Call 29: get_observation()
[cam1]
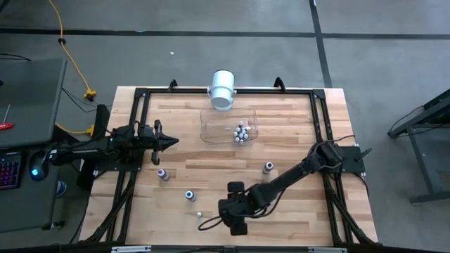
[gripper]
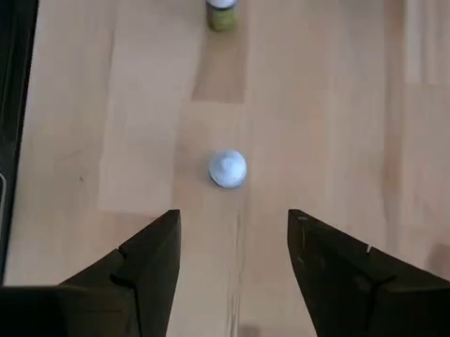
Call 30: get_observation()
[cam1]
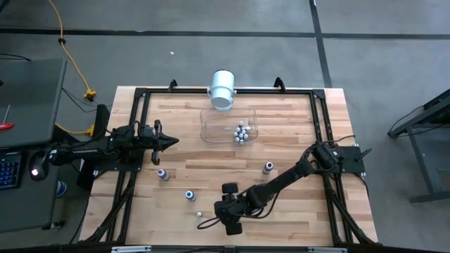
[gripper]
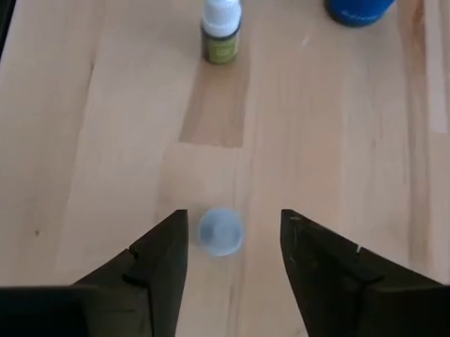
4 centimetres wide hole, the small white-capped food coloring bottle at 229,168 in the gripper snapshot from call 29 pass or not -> Yes
